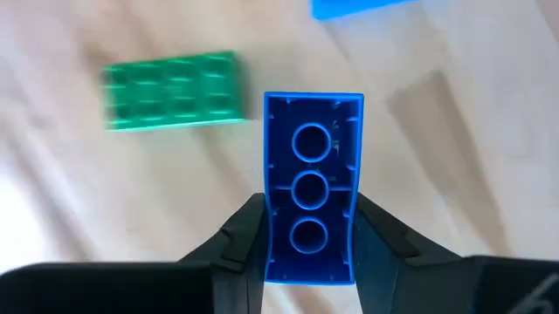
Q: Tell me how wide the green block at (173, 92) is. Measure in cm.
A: 3.0
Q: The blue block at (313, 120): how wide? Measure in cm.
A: 2.9
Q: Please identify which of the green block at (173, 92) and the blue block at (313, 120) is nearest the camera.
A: blue block
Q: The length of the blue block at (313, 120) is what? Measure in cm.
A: 6.1
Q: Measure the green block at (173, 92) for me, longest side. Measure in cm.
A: 6.2
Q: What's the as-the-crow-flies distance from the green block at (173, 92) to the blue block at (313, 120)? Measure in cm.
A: 7.2
